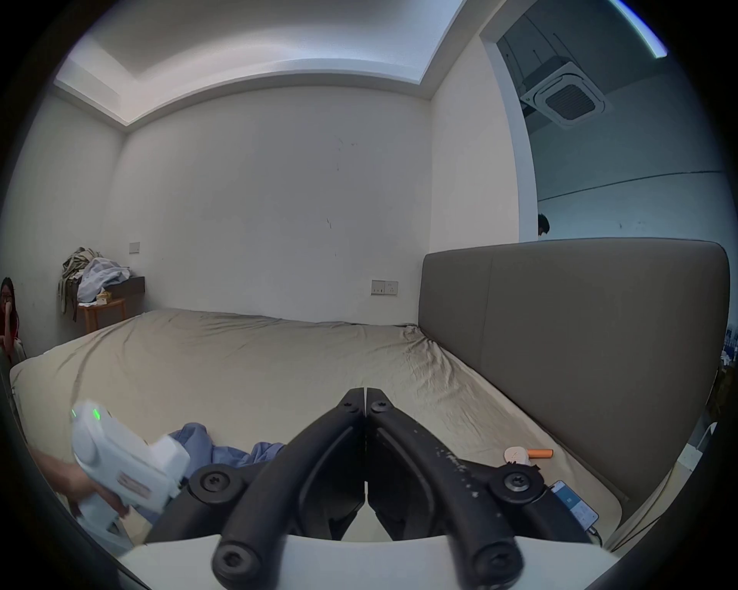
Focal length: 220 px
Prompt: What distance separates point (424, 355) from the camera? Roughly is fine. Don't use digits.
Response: Nine hundred fifty-four millimetres

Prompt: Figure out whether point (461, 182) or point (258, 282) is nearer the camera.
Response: Point (461, 182)

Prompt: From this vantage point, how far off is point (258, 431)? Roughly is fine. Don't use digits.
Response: Three hundred ninety-two millimetres

